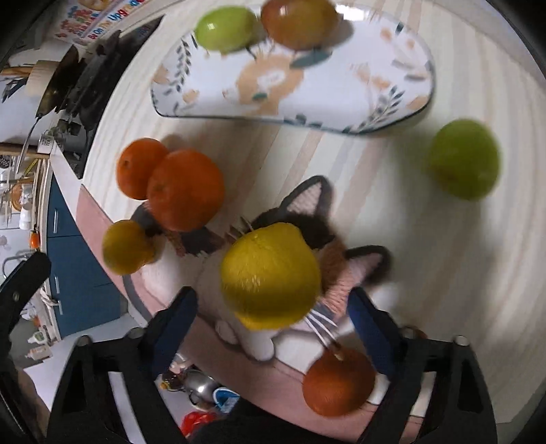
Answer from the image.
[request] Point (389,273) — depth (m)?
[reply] 0.132 meters
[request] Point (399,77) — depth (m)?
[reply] 0.108 meters
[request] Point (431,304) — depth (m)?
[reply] 0.120 meters
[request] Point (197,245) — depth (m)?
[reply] 0.184 meters
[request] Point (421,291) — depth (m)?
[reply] 0.123 meters
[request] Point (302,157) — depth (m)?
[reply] 0.150 meters
